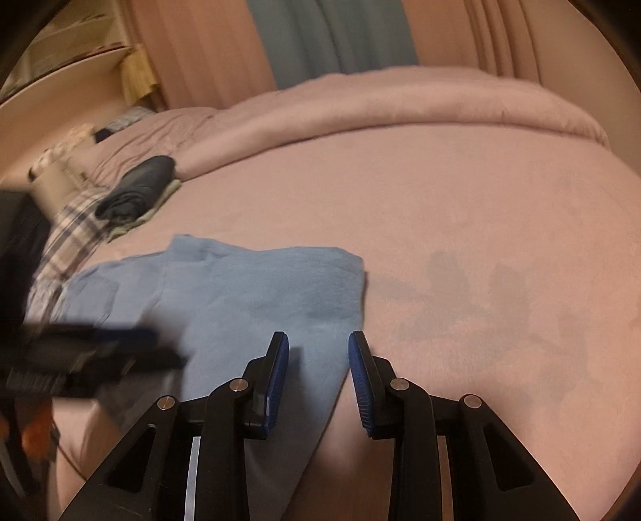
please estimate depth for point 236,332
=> Roughly 16.9 centimeters
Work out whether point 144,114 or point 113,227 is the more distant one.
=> Point 144,114
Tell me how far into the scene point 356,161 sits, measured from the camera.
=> Roughly 35.6 centimeters
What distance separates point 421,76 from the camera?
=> Roughly 58.0 centimeters
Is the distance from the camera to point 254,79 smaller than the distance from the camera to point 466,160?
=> No
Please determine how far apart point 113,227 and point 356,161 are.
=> Roughly 67.3 centimeters
